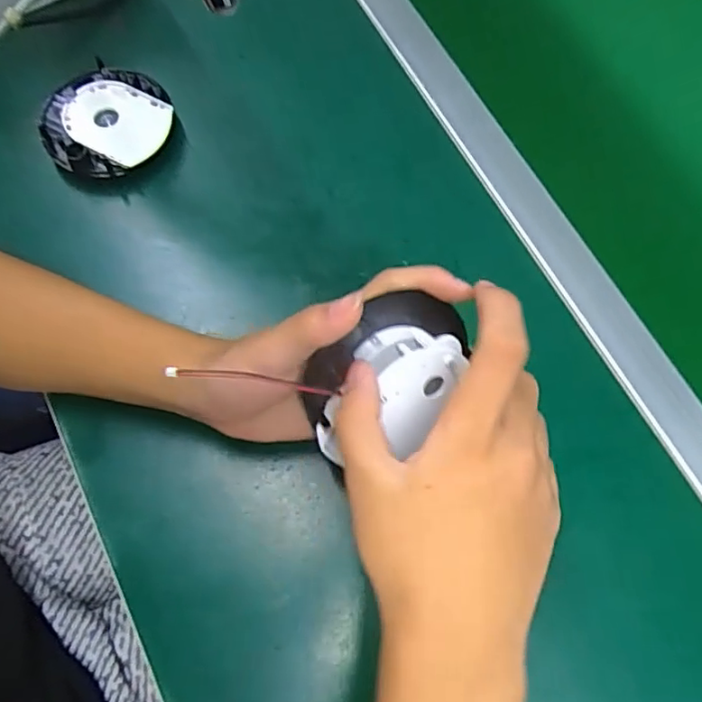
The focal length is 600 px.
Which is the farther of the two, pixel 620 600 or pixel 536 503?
pixel 620 600

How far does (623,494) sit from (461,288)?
0.192m

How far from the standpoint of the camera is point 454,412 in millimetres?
258

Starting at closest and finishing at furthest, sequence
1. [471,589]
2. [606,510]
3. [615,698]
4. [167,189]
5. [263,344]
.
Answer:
[471,589] < [263,344] < [615,698] < [606,510] < [167,189]

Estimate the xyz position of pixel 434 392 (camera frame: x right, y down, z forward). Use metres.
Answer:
(0.041, 0.020, 0.297)

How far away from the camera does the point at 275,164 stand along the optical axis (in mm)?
461

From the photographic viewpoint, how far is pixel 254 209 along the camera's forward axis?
453 millimetres

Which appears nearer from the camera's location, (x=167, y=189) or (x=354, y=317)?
(x=354, y=317)

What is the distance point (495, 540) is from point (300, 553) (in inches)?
6.48

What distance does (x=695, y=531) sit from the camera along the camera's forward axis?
0.374 metres

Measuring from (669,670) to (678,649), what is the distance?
1.4cm

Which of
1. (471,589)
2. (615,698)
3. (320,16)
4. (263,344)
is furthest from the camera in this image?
(320,16)

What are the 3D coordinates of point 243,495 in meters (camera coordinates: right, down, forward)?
(-0.069, 0.093, 0.386)

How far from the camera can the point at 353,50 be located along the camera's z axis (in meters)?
0.524

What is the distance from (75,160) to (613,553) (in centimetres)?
45.5

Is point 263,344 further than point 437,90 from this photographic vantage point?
No

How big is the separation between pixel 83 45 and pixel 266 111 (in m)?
0.148

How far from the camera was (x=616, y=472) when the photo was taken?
0.391 metres

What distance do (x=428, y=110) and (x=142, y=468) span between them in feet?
1.141

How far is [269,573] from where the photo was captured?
14.69 inches

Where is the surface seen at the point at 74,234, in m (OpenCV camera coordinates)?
(-0.213, -0.090, 0.462)

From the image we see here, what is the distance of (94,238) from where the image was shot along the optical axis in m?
0.463

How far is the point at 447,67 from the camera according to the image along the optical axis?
1.635ft
